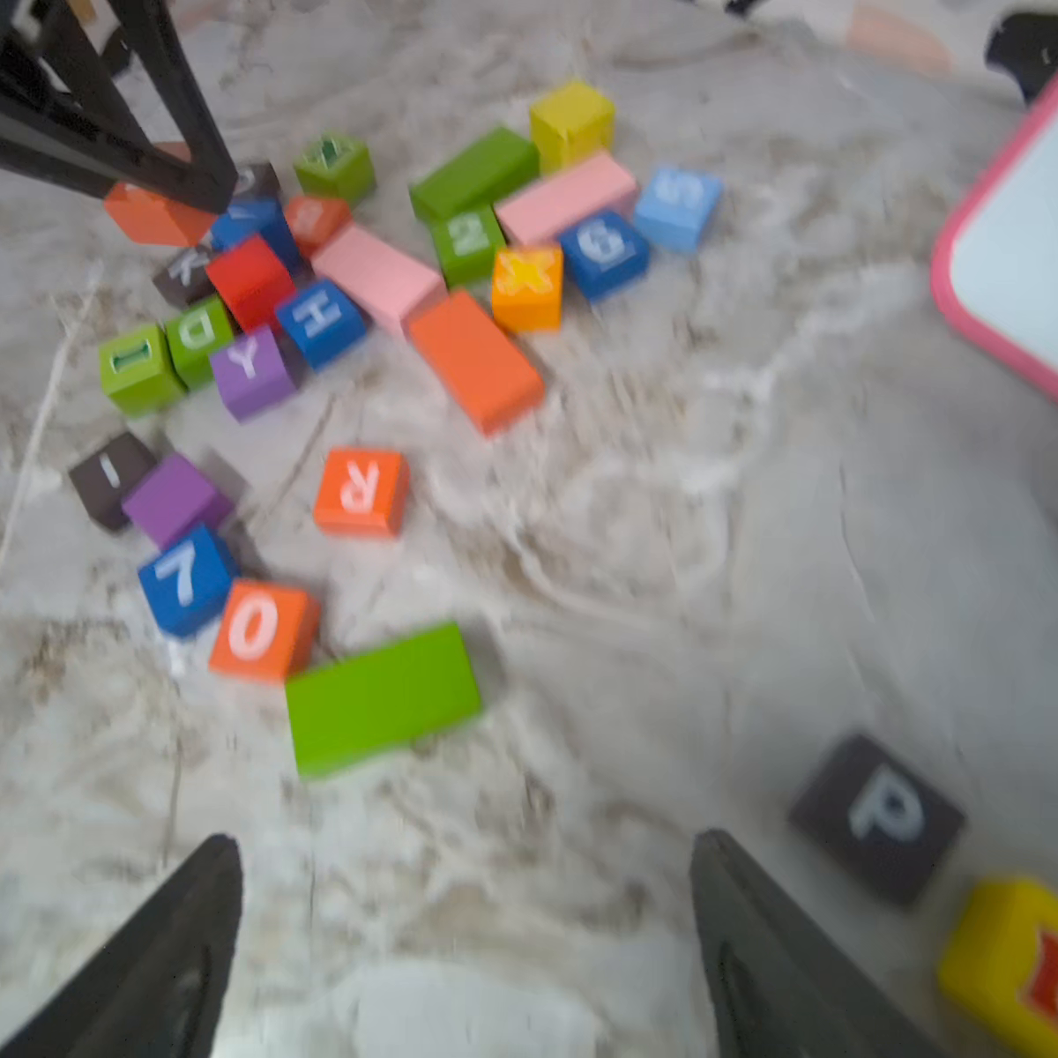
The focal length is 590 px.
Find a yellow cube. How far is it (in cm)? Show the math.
Location: (577, 112)
Opposite edges: (555, 90), (585, 156)
Size in pixels = √((585 − 555)² + (156 − 90)²) = 72 px
Real size ≈ 3.2 cm
Depth = focal length × real size / size in pixels = 590 × 3.2 / 72 = 26.2 cm
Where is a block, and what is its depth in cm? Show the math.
Location: (370, 703)
Opposite edges: (291, 731), (471, 670)
Size in pixels = √((471 − 291)² + (731 − 670)²) = 190 px
Real size ≈ 5.9 cm
Depth = focal length × real size / size in pixels = 590 × 5.9 / 190 = 18.3 cm
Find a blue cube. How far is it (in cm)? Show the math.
Location: (676, 204)
Opposite edges: (642, 192), (707, 220)
Size in pixels = √((707 − 642)² + (220 − 192)²) = 71 px
Real size ≈ 3.1 cm
Depth = focal length × real size / size in pixels = 590 × 3.1 / 71 = 25.8 cm
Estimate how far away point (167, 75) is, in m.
0.164
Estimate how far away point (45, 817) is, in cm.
20.4
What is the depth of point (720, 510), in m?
0.212
